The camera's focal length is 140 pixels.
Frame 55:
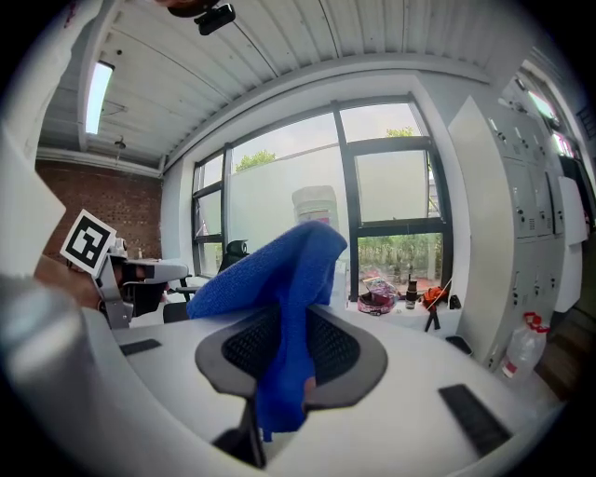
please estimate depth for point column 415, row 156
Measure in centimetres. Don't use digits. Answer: One hundred five centimetres.
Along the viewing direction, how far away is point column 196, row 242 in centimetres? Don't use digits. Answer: Two hundred twenty-seven centimetres.
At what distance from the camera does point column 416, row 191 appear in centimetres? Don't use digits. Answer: One hundred nine centimetres.
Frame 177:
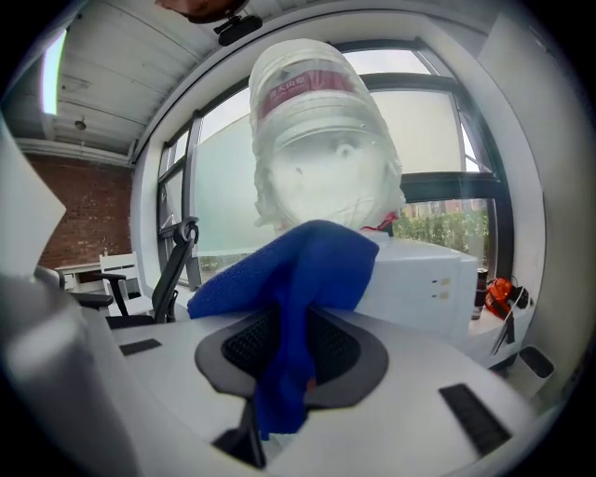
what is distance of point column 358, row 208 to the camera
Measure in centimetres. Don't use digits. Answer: Eighteen centimetres.
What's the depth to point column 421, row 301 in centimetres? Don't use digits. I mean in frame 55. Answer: Ninety-two centimetres.
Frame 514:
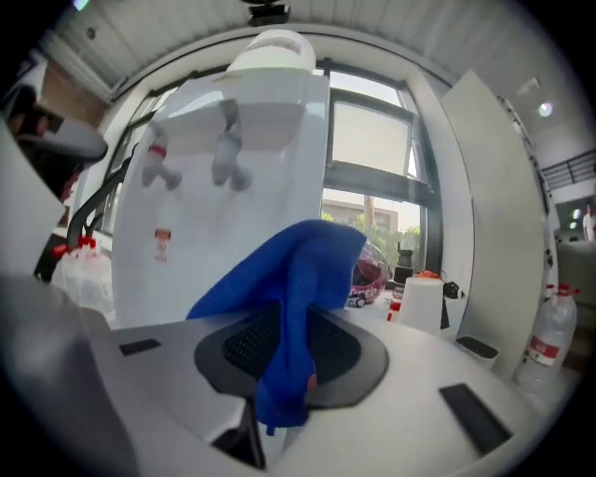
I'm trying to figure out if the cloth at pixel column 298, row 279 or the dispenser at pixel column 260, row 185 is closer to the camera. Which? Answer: The cloth.
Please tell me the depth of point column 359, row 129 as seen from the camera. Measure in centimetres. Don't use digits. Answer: Ninety centimetres.
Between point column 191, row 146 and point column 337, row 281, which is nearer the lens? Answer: Point column 337, row 281.
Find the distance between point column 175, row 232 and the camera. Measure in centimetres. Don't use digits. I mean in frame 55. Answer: Two hundred four centimetres.
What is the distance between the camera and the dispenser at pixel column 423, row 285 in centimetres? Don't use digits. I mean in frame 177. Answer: Nine centimetres.
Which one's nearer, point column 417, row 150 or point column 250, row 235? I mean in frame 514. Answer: Point column 250, row 235.
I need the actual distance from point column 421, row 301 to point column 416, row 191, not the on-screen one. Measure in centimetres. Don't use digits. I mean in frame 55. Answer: One hundred one centimetres.
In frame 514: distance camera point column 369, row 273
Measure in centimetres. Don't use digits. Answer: Forty-eight centimetres.
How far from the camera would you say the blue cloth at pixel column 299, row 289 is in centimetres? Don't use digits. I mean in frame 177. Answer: Ten centimetres.
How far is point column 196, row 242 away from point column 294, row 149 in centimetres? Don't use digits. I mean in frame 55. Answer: Two hundred twenty-seven centimetres.
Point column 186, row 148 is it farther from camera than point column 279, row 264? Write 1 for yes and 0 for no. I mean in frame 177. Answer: 1
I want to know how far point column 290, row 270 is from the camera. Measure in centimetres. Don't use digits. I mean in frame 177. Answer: Ten centimetres.
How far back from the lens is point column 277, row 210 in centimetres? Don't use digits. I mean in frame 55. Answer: One hundred sixty-four centimetres.
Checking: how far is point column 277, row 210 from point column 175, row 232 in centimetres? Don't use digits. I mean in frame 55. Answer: One hundred ninety-eight centimetres.
